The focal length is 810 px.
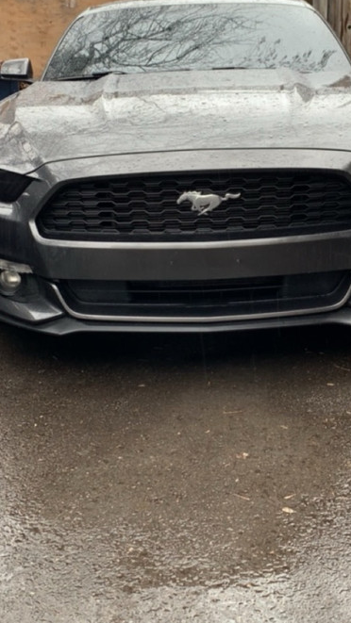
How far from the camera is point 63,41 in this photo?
14.5ft

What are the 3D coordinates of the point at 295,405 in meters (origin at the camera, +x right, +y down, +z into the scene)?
(0.41, 0.32, 2.79)

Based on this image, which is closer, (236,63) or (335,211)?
(335,211)

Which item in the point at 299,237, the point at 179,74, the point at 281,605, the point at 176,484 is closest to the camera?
the point at 281,605

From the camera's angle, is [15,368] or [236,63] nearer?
[15,368]

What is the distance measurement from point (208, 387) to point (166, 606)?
1157mm

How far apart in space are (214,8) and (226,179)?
1992mm

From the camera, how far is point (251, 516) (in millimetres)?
2184

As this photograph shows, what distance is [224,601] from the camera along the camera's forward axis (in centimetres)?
186

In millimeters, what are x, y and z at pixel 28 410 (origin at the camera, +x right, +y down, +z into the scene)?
(-505, 339, 2836)

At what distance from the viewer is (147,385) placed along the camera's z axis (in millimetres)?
2981

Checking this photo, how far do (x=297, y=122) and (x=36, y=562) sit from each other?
178 centimetres

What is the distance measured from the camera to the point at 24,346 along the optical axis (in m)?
3.38

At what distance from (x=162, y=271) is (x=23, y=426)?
69 cm

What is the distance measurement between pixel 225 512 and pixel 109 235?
3.55 ft

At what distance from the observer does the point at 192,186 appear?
2776 millimetres

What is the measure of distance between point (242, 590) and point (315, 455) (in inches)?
26.2

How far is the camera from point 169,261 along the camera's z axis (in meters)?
2.78

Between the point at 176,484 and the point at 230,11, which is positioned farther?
the point at 230,11

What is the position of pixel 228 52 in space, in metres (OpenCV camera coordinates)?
(0.27, -1.31, 3.99)

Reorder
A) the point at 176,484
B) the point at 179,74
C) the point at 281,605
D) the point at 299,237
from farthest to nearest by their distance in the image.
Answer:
the point at 179,74, the point at 299,237, the point at 176,484, the point at 281,605

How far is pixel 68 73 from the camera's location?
160 inches

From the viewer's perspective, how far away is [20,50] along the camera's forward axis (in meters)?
8.42
